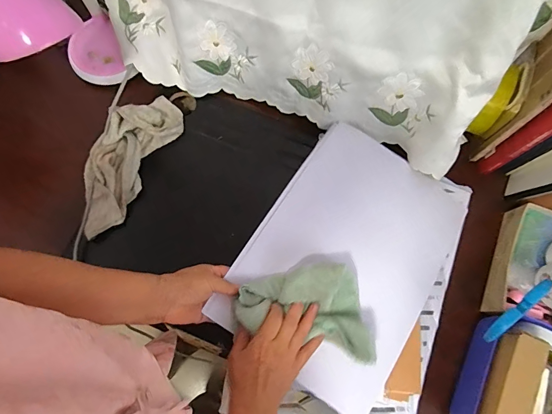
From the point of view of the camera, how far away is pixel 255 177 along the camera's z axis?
61.3 cm

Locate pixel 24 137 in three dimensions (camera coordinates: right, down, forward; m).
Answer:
(-0.453, -0.125, 0.643)

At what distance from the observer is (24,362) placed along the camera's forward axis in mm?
216

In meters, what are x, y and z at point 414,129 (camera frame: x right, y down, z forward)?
(0.218, -0.122, 0.564)

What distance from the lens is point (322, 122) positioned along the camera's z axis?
0.612 metres

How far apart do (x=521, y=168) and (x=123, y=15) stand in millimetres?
716

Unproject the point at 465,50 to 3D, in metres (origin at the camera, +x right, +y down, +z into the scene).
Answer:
(0.248, -0.204, 0.467)

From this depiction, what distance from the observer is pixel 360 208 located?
1.895ft

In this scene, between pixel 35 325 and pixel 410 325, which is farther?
pixel 410 325

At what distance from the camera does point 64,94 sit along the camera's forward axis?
2.124 feet

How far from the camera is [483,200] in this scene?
621mm

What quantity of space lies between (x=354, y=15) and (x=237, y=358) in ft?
1.576

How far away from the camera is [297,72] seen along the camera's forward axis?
566mm

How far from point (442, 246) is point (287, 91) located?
0.358 meters

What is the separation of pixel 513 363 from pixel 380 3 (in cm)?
48.5

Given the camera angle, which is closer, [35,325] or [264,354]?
[35,325]

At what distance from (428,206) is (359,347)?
269mm

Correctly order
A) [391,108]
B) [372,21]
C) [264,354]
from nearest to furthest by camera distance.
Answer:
[264,354] < [372,21] < [391,108]

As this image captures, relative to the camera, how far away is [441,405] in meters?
0.524

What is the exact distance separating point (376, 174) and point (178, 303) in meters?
0.367

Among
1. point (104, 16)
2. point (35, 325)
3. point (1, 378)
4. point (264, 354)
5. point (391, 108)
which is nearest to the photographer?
point (1, 378)

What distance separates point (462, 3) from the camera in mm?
442

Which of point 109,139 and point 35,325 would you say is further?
point 109,139
